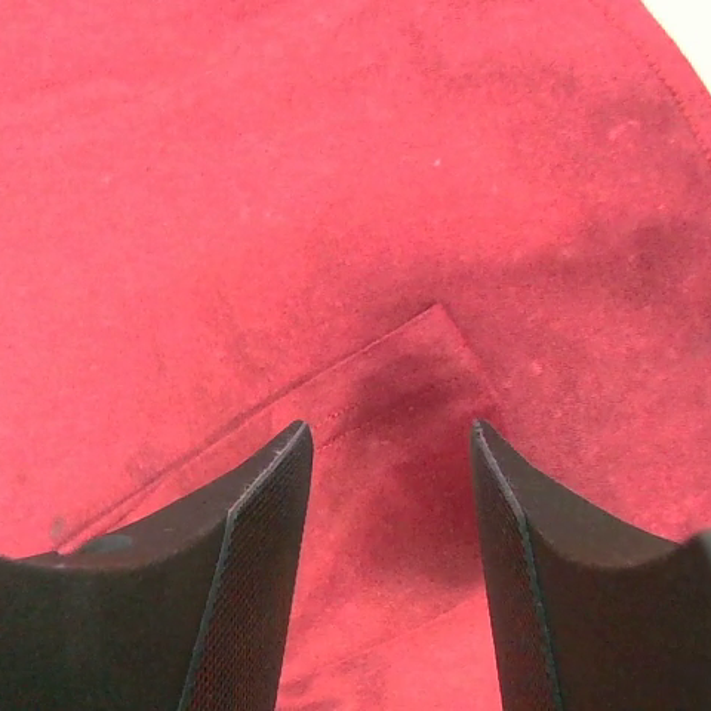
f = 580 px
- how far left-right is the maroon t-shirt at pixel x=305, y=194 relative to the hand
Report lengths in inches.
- The horizontal offset in the image from the tool tip to the maroon t-shirt at pixel x=305, y=194 is 0.9 inches to the left.
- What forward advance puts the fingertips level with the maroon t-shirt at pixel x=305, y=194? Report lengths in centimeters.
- Along where the gripper points, the separation between its tips and the maroon t-shirt at pixel x=305, y=194 is 6.4 centimeters.
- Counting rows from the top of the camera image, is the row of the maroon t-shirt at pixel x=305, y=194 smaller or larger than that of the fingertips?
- The row number is smaller for the maroon t-shirt at pixel x=305, y=194.
